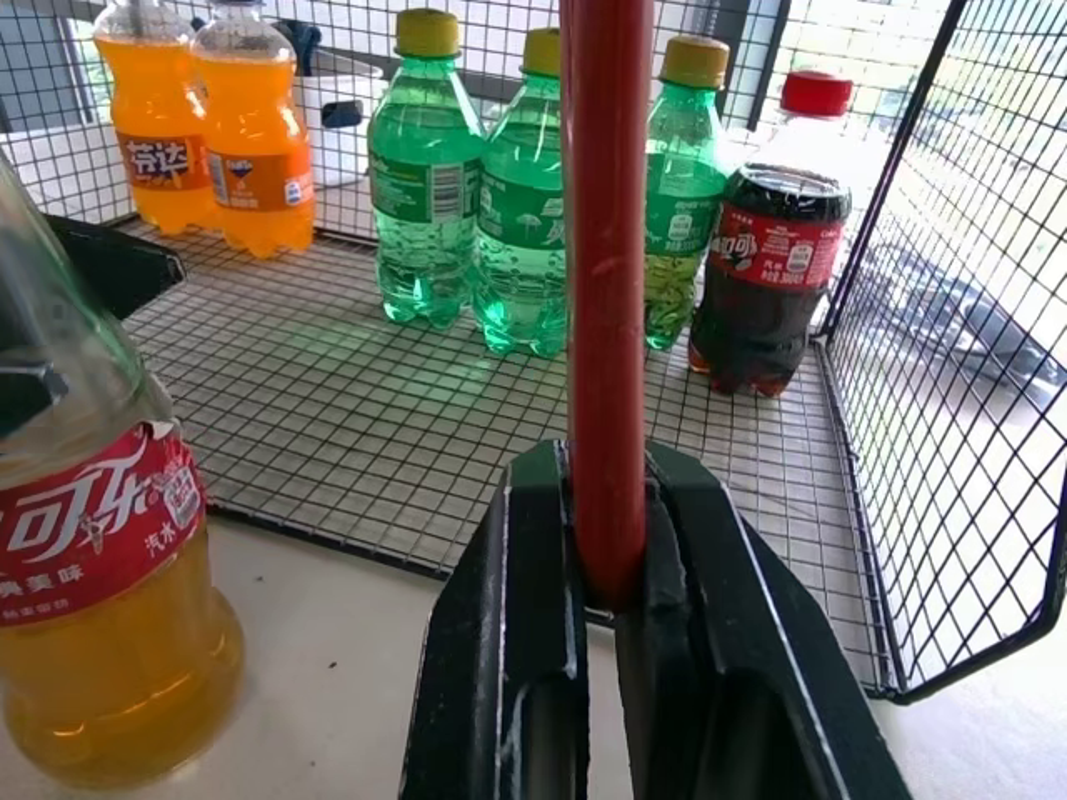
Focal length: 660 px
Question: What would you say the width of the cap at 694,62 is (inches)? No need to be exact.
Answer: 1 inch

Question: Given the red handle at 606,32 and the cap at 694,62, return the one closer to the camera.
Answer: the red handle

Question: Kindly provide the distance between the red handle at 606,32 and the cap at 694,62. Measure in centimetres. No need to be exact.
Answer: 28 centimetres

